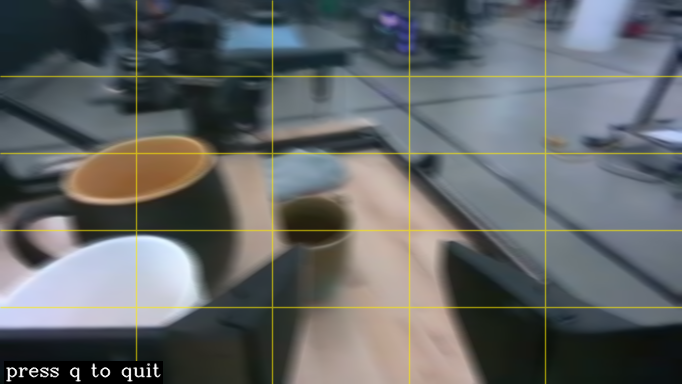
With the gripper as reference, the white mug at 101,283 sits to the left.
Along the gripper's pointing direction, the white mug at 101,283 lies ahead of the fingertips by six centimetres.
